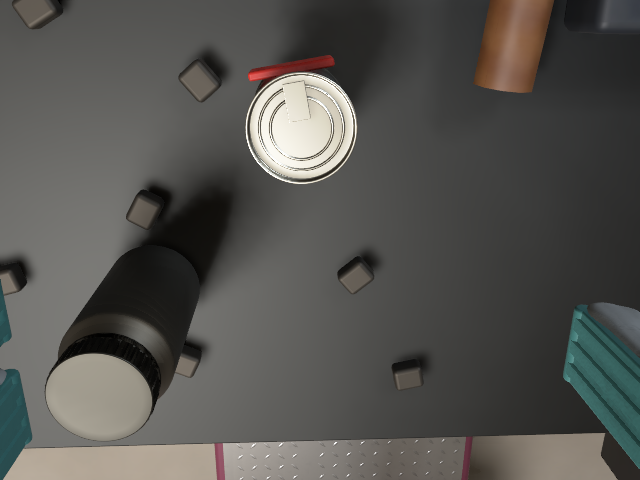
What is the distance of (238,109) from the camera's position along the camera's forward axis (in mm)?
460

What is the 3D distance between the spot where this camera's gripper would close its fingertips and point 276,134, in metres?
0.268

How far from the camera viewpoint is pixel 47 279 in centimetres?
50.2

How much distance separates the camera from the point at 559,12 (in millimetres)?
445

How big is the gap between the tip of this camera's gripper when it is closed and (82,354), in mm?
257

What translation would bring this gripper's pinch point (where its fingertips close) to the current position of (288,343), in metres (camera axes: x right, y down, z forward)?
(-0.023, 0.070, 0.404)

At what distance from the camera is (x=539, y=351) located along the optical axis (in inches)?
21.66

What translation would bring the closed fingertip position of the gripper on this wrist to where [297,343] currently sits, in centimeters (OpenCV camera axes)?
(-1.5, 7.0, 40.5)

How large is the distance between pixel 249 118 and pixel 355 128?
0.067m

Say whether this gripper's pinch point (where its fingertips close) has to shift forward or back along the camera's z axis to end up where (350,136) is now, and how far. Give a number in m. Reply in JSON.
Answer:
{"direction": "forward", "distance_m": 0.254}

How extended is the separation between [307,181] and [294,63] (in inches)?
2.99

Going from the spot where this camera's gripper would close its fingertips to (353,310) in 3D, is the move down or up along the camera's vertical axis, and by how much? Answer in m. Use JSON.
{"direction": "down", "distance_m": 0.039}

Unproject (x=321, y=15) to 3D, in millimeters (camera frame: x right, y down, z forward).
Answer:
(1, -165, 438)

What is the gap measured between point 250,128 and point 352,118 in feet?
0.215

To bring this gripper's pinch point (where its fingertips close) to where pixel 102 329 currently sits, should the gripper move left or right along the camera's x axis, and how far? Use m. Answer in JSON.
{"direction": "left", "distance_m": 0.131}

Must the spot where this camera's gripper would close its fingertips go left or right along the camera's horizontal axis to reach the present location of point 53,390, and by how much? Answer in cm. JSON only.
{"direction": "left", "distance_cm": 15.4}

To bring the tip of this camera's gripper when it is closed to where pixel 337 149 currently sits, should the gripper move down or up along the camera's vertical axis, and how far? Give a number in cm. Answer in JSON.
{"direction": "up", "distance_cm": 8.2}

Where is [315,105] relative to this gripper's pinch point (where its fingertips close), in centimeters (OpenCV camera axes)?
(0.2, -10.8, 24.6)

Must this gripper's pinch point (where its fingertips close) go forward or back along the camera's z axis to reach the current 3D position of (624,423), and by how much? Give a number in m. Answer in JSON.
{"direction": "back", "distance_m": 0.019}

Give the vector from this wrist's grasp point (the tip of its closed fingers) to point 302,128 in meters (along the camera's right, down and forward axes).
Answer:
(-0.006, -0.095, 0.251)
